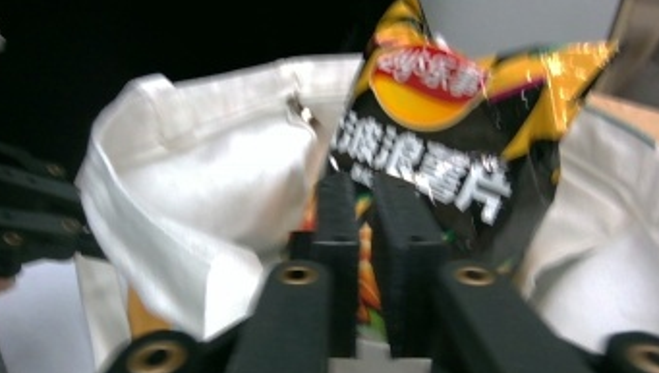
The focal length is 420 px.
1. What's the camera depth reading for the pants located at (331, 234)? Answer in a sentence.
I'd need a view that shows the pants, and this one doesn't.
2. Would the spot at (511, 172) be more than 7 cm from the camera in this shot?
yes
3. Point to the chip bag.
(439, 113)
